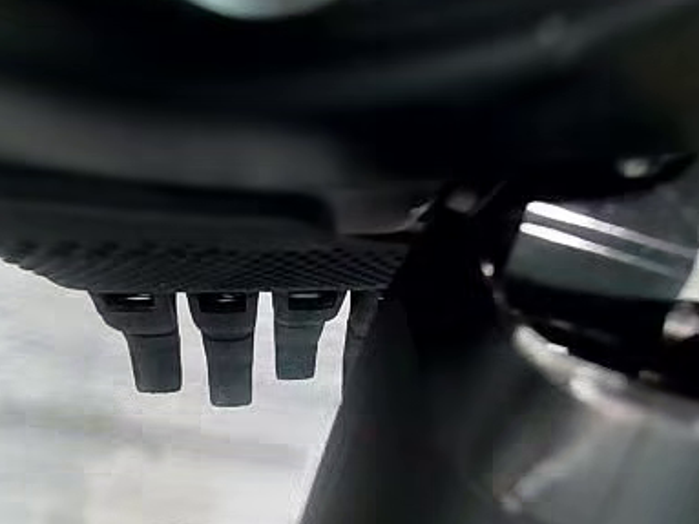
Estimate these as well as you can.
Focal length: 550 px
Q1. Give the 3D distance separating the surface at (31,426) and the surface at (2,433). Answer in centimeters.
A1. ~2.8 cm

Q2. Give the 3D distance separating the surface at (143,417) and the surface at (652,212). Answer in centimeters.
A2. ~57.1 cm

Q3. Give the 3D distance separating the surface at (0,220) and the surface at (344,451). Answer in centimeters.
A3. ~4.9 cm

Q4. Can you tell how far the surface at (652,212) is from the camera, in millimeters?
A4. ~63 mm

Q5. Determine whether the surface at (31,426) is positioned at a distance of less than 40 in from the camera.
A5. Yes

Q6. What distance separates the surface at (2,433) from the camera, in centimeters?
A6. ~50.1 cm

